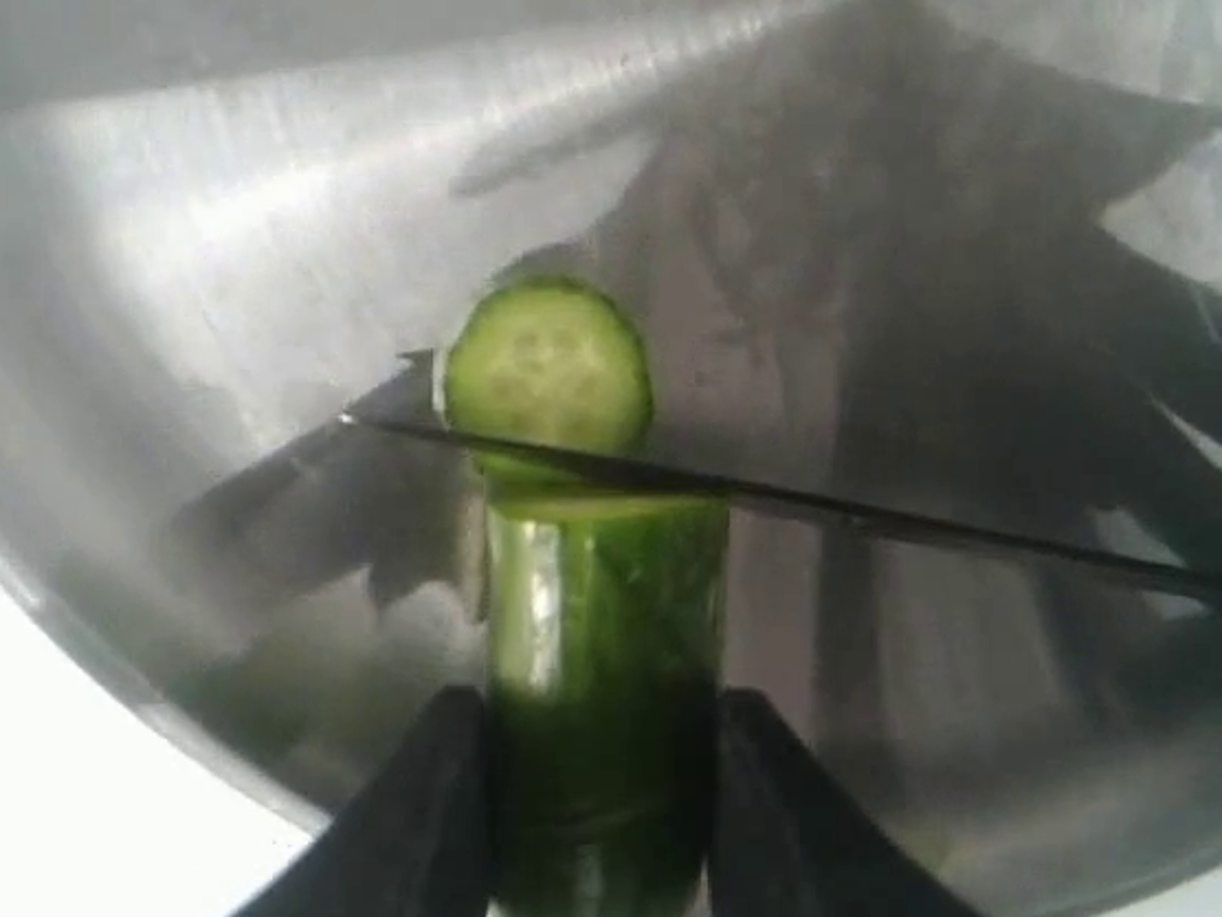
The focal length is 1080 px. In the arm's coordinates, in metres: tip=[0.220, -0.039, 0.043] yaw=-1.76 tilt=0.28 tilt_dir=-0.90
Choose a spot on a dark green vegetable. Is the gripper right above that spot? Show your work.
Dark green vegetable: pixel (601, 750)
Spot straight below the gripper: (600, 767)
Error right in the picture ≈ -0.003 m
Error up in the picture ≈ 0.010 m
Picture right, in the arm's axes = (cos(yaw), sin(yaw)) = (cos(-1.76), sin(-1.76)) = (-0.188, -0.982)
Picture up, in the arm's axes = (-sin(yaw), cos(yaw)) = (0.982, -0.188)
Move = error right × picture right + error up × picture up = -0.003 × (-0.188, -0.982) + 0.010 × (0.982, -0.188) = (0.010, 0.001) m
New position = tip + move = (0.220, -0.039) + (0.010, 0.001) = (0.230, -0.038) m
Length of the move = √(0.010² + 0.001²) = 0.010 m
Lined up (within 0.02 m)? 0.010 < 0.02, so yes
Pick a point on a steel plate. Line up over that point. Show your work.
Steel plate: pixel (152, 245)
Spot straight below the gripper: (600, 767)
Error right in the picture ≈ -0.049 m
Error up in the picture ≈ 0.057 m
Picture right, in the arm's axes = (cos(yaw), sin(yaw)) = (cos(-1.76), sin(-1.76)) = (-0.188, -0.982)
Picture up, in the arm's axes = (-sin(yaw), cos(yaw)) = (0.982, -0.188)
Move = error right × picture right + error up × picture up = -0.049 × (-0.188, -0.982) + 0.057 × (0.982, -0.188) = (0.065, 0.037) m
New position = tip + move = (0.220, -0.039) + (0.065, 0.037) = (0.285, -0.002) m
Length of the move = √(0.065² + 0.037²) = 0.075 m
Lined up before the move (within 0.02 m)? 0.075 ≥ 0.02, so no
